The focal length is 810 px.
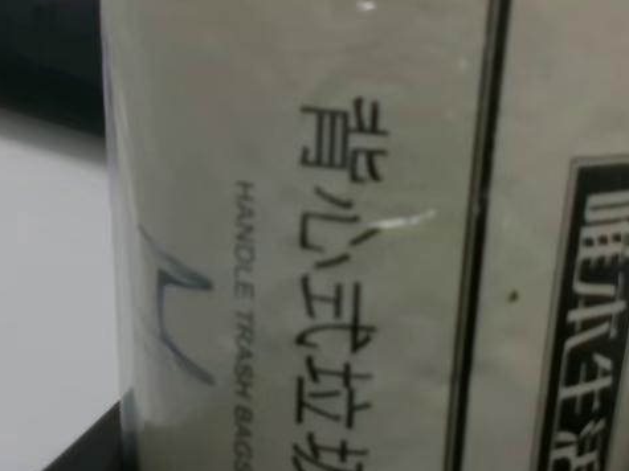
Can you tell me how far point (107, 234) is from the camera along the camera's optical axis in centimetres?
38.3

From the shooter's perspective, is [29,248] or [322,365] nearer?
[322,365]

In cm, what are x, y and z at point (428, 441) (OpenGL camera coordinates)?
(0.9, -1.6, -6.3)

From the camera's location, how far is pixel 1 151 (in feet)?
1.332

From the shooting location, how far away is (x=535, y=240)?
0.195 ft

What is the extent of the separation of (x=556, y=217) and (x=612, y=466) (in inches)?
1.16

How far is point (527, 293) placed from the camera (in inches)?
2.39

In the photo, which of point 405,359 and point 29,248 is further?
point 29,248

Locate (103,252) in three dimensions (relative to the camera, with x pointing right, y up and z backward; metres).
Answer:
(-0.097, -0.008, -0.381)

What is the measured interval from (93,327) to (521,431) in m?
0.325

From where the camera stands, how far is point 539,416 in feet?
0.218

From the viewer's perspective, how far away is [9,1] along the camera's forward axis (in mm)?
395

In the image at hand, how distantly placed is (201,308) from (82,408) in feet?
1.031

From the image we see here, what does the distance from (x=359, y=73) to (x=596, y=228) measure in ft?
0.076

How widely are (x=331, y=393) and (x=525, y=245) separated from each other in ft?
0.060

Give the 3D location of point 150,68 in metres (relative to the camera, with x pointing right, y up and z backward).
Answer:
(-0.012, 0.013, -0.062)

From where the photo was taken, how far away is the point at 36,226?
15.34 inches

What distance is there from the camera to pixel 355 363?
0.060 metres

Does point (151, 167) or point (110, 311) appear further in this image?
point (110, 311)

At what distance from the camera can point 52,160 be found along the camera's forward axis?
1.314ft
